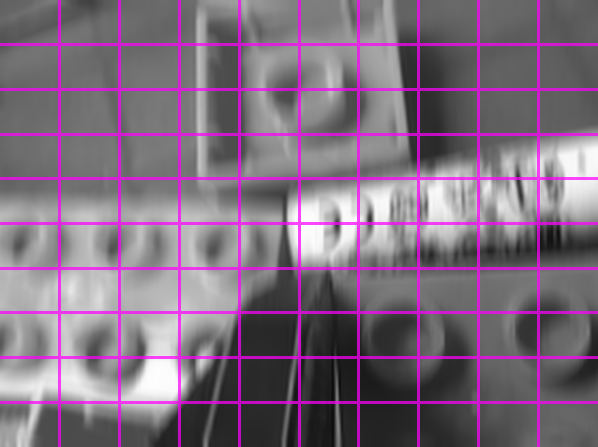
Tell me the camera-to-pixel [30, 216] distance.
13.2 centimetres.
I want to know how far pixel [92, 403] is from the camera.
11.8 centimetres.
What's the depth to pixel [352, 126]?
13.2 centimetres.
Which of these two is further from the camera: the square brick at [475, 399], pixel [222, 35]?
Pixel [222, 35].
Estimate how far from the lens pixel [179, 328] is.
12.3 centimetres.
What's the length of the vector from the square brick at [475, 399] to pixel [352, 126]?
5.0 centimetres.
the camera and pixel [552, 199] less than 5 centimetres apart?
Nope.
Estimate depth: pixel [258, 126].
13.6 centimetres.
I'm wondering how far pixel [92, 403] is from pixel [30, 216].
3.3 centimetres.
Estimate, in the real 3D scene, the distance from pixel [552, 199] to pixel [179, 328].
5.7 centimetres.
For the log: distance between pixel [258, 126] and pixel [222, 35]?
1.7 centimetres.
